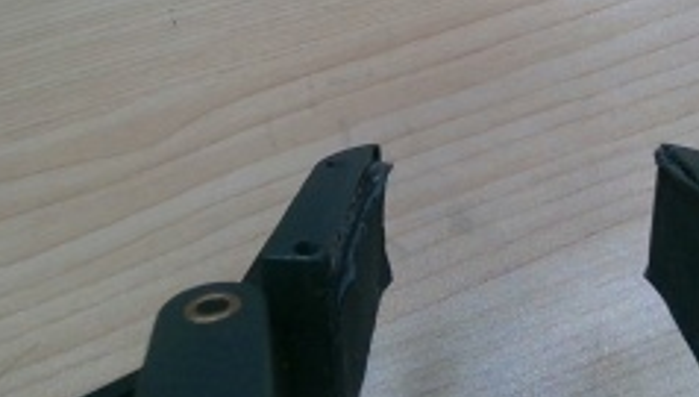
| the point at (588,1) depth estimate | 0.175 m |
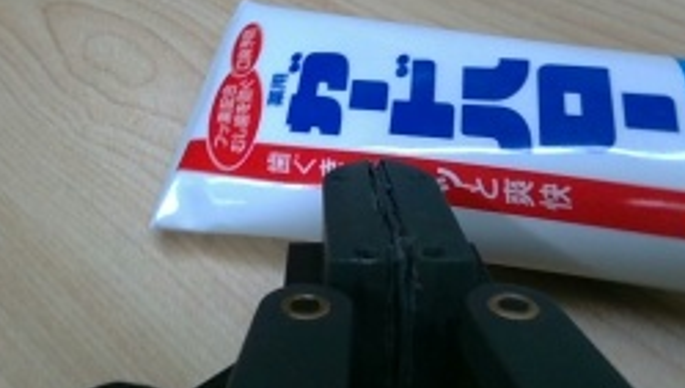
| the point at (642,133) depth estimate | 0.104 m |
